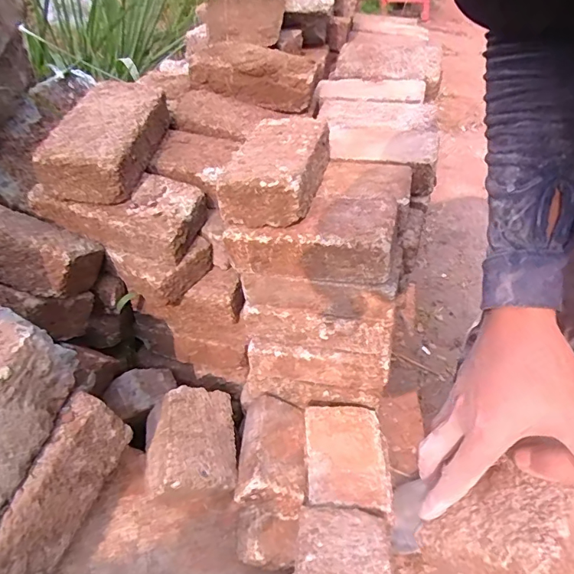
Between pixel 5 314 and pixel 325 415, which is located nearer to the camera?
pixel 5 314

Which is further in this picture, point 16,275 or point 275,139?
point 275,139

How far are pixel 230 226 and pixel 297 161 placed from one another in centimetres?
11.5

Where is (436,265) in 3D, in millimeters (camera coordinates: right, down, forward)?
(474, -69, 1427)

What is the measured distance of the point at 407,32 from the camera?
1263 mm

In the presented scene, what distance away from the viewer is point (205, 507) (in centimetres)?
65.4

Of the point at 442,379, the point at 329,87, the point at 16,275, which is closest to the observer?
the point at 16,275

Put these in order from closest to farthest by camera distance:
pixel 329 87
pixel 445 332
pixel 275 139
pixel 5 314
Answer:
1. pixel 5 314
2. pixel 275 139
3. pixel 329 87
4. pixel 445 332

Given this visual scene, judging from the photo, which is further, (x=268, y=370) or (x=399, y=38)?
(x=399, y=38)

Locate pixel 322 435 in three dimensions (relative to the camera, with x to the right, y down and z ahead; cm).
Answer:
(4.9, 20.5, 62.4)

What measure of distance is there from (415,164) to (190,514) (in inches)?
23.75

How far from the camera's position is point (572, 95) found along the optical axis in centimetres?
30.3

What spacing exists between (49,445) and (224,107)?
562mm

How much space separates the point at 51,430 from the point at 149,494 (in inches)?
7.80

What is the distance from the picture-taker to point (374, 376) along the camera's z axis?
2.117ft

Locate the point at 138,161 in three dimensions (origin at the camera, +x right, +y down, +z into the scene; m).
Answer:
(-0.196, -0.166, 0.594)

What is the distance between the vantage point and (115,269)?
0.626 metres

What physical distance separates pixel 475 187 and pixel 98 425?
1.735m

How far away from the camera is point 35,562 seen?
44.7 centimetres

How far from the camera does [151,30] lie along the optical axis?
1249 millimetres

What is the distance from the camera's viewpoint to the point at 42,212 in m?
0.597

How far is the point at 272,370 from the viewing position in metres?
0.686

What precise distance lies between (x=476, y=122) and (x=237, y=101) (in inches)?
75.12
